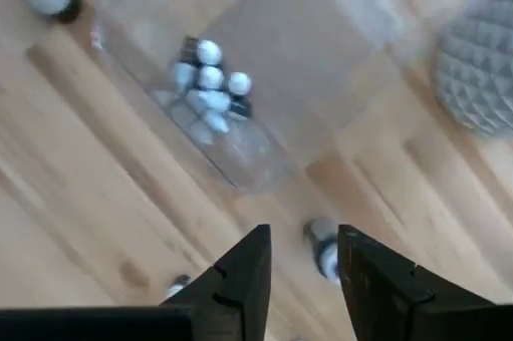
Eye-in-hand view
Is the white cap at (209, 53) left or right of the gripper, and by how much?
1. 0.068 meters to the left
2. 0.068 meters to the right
1
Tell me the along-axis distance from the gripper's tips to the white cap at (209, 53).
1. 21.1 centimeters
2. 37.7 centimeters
1
